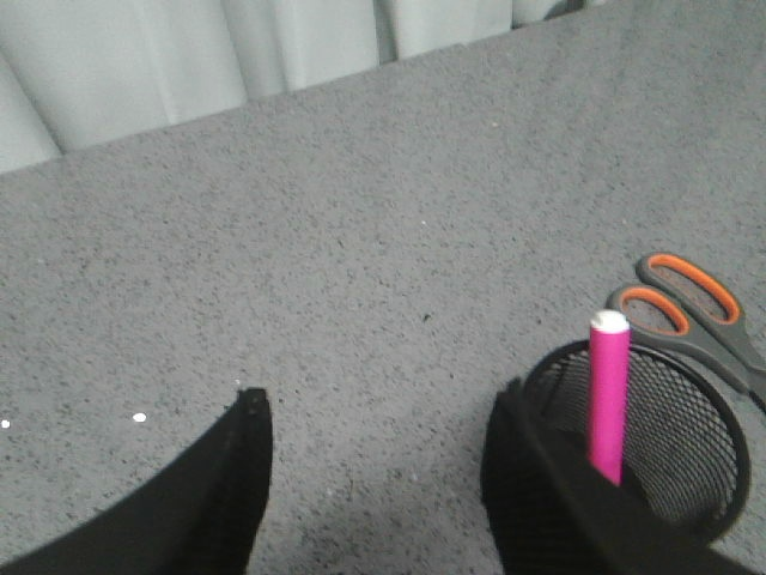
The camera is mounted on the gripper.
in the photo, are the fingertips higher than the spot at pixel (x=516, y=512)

yes

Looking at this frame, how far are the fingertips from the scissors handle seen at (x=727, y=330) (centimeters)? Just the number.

33.5

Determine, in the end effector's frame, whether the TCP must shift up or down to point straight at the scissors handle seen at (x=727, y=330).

down

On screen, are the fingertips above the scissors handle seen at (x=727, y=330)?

no

